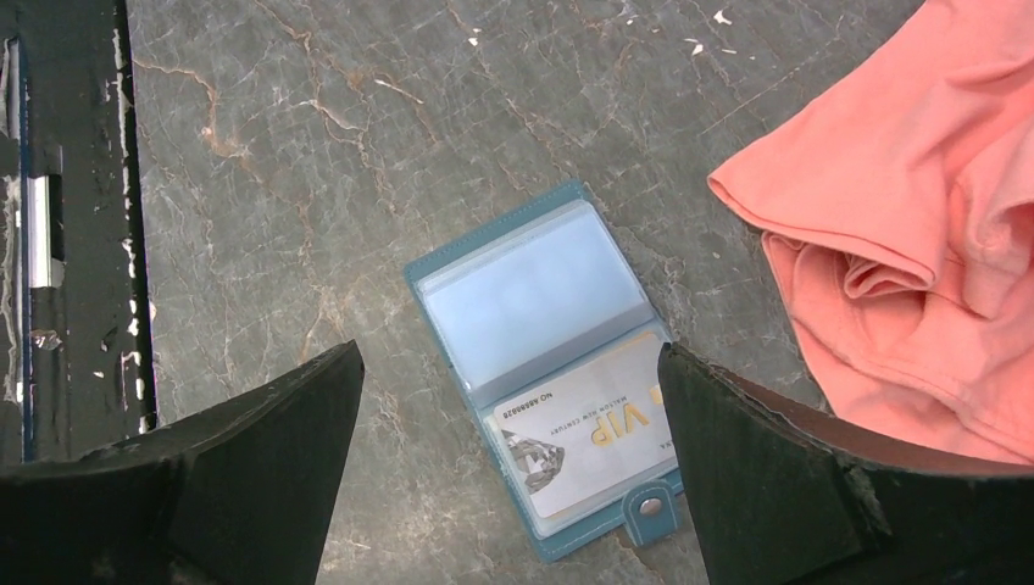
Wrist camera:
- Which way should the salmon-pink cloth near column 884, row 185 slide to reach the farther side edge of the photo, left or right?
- Left
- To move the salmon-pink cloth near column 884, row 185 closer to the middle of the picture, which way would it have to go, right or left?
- Left
